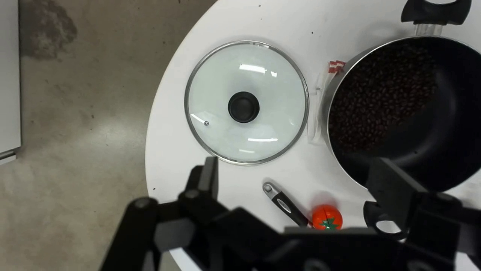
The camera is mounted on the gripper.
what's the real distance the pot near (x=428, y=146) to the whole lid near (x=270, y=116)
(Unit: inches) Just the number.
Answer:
11.3
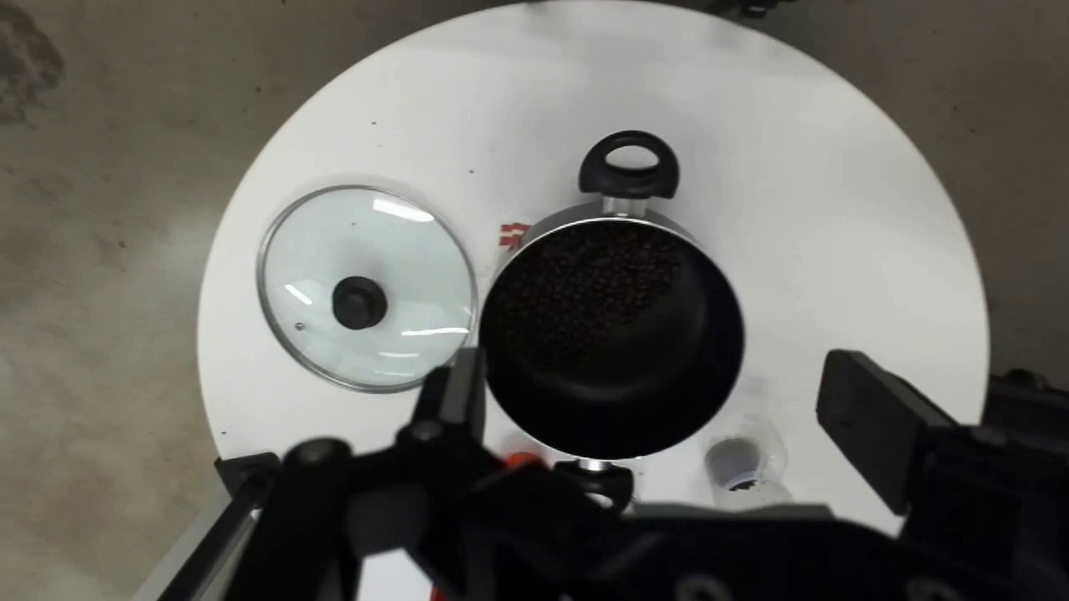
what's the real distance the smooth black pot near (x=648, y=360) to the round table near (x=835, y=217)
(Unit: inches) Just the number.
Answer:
9.4
